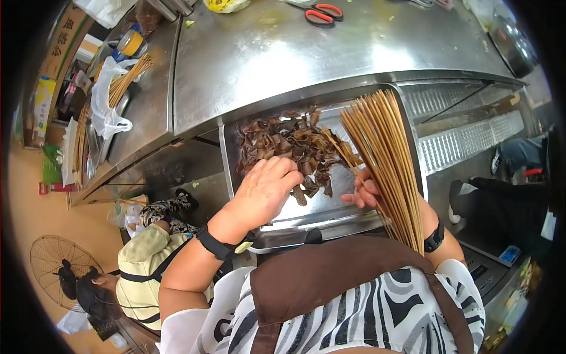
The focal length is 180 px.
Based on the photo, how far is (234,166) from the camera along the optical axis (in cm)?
36.1

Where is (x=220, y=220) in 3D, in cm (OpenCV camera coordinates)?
(-9.8, 7.5, 25.9)

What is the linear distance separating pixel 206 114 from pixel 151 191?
1.303 m

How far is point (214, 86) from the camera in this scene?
0.308 meters

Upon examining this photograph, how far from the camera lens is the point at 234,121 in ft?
1.250

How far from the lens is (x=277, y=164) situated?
283 millimetres

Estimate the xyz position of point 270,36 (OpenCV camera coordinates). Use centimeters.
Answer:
(-2.7, -26.7, 28.7)

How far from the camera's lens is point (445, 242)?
0.209 meters

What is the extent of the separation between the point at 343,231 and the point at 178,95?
0.456 m

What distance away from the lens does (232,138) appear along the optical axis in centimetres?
37.1

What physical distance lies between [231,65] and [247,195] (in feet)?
0.823

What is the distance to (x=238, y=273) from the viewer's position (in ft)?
0.889

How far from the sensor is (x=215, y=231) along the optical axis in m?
0.254

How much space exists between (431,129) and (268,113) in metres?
1.125

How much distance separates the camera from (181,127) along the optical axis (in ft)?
1.050

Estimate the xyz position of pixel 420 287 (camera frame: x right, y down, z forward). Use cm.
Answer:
(16.2, 13.8, 13.6)

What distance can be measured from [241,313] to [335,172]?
297 millimetres
